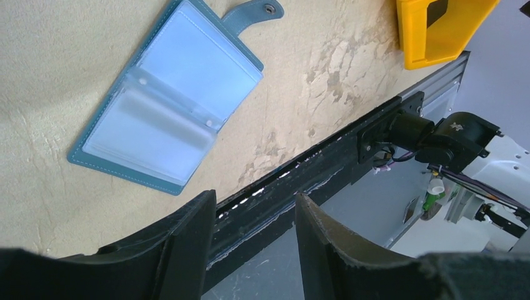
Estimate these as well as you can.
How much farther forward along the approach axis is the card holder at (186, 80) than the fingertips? roughly 11.2 centimeters
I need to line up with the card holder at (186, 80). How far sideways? left by 6.0 centimeters
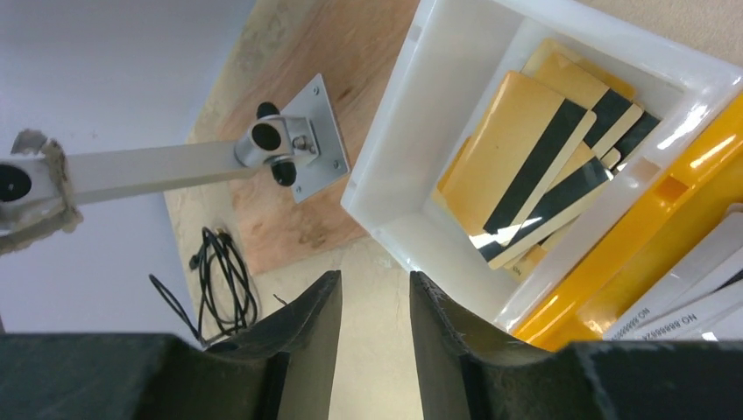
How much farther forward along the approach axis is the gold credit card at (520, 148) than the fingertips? roughly 8.7 centimeters
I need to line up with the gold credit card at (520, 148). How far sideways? right by 8.0 centimeters
